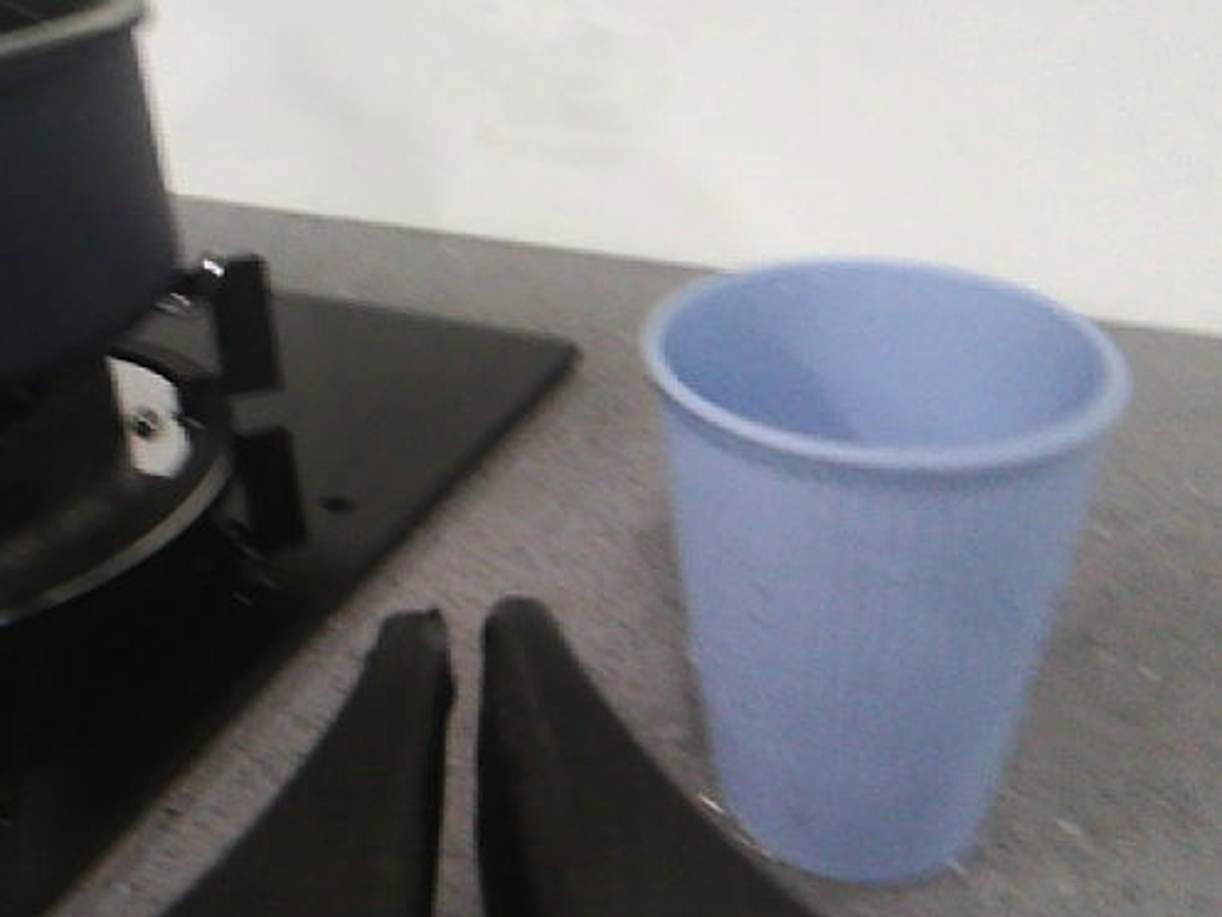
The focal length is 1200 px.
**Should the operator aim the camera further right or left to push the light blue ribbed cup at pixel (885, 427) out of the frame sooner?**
Left

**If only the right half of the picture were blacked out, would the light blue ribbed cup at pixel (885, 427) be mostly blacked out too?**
Yes

